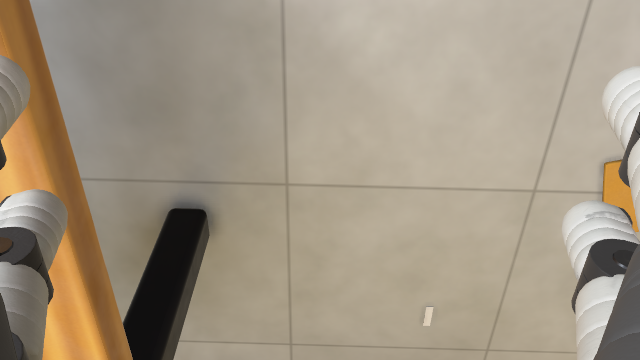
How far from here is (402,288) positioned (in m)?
1.52

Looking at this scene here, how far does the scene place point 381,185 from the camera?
51.94 inches

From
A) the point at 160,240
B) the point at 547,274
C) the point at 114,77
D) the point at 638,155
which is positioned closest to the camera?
the point at 638,155

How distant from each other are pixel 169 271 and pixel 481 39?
81.5 centimetres

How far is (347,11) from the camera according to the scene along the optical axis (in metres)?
1.08

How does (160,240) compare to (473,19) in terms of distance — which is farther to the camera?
(160,240)

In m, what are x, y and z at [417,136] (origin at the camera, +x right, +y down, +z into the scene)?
(0.222, -0.099, 1.239)

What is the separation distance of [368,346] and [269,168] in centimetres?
70.2

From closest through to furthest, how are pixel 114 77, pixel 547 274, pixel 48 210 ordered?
pixel 48 210 → pixel 114 77 → pixel 547 274

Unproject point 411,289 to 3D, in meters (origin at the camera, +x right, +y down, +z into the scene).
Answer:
(0.255, 0.306, 1.519)

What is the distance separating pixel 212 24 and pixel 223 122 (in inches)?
8.86

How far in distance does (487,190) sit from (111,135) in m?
0.90

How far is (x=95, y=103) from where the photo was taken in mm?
1211

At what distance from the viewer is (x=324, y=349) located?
167.7cm

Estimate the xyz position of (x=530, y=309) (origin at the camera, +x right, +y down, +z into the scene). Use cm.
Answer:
(60.0, 36.9, 155.3)

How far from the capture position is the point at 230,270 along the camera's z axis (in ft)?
4.90

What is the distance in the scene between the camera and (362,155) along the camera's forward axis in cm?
127.2

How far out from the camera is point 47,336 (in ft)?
1.57

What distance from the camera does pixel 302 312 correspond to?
1584 mm

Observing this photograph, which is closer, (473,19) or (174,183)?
(473,19)

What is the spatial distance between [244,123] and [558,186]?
76.1cm

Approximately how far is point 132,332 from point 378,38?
2.475 ft

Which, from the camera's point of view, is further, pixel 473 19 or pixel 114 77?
pixel 114 77
